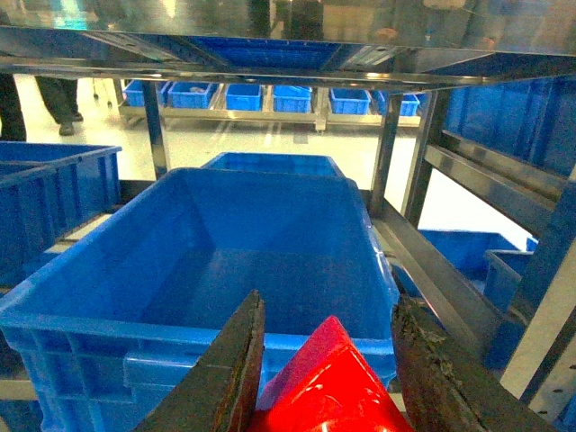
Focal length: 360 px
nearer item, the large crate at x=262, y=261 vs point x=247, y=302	point x=247, y=302
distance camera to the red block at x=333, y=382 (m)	0.073
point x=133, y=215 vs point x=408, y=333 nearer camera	point x=408, y=333
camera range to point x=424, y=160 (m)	0.999
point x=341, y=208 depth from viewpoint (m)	0.653
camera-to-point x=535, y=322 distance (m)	0.369
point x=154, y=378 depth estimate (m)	0.271
